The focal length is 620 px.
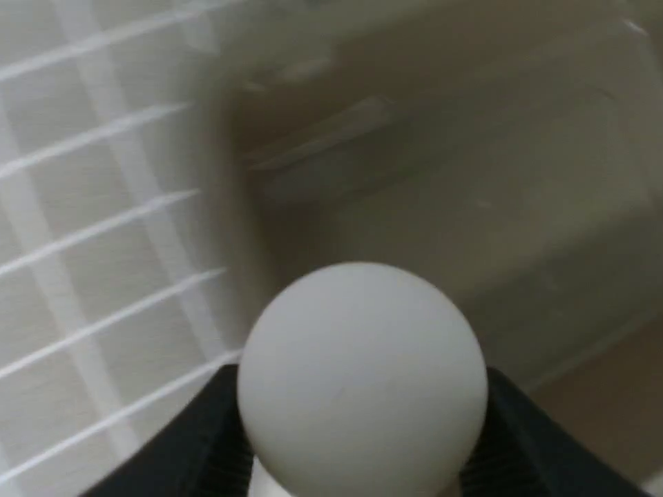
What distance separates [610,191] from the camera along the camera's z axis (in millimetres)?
339

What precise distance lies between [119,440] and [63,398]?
0.029m

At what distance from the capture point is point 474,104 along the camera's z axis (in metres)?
0.322

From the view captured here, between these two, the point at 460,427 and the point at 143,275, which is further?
the point at 143,275

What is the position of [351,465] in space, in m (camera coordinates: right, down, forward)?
(0.003, 0.031, 0.088)

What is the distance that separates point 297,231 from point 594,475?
226 millimetres

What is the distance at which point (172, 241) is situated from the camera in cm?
28.1

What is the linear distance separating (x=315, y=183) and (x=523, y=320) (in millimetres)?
128

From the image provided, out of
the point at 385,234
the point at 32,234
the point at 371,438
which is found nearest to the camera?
the point at 371,438

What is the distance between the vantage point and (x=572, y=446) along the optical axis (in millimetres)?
86

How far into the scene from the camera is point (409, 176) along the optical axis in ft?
1.022

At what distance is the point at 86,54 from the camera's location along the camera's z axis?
0.922 ft

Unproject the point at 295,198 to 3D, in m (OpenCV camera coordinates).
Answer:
(-0.017, -0.024, 0.296)

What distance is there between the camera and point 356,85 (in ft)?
0.969

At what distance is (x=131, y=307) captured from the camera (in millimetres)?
274

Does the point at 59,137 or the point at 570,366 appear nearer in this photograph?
the point at 59,137

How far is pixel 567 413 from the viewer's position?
0.301 meters

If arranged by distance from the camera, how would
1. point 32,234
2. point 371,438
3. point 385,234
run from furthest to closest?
1. point 385,234
2. point 32,234
3. point 371,438

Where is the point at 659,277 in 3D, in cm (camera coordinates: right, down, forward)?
(18.1, 1.6, 34.1)

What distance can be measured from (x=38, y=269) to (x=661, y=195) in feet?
1.052

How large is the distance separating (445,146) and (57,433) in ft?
0.728

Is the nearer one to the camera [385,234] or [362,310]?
[362,310]

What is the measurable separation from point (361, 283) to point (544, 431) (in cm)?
3.5
